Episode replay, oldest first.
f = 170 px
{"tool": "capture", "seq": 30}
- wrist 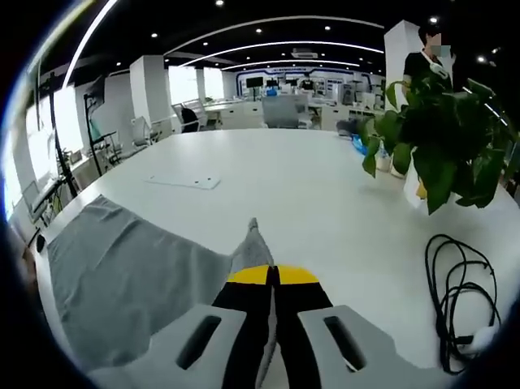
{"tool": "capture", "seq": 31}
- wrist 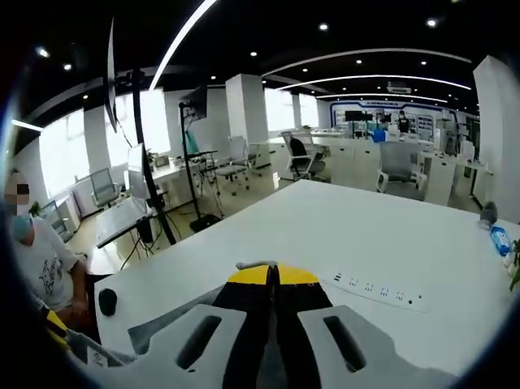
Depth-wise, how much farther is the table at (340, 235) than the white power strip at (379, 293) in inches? Approximately 9.1 inches.
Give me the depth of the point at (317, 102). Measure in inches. Approximately 209.1 inches.
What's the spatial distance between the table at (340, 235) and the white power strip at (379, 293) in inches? Approximately 9.8 inches.
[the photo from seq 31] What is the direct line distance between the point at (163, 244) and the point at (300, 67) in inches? Approximately 202.8 inches.
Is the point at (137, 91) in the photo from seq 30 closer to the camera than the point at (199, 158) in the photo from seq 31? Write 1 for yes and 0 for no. 0
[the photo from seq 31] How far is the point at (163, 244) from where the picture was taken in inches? Approximately 66.2 inches.
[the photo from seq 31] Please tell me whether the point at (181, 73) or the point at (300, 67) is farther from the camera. The point at (300, 67).
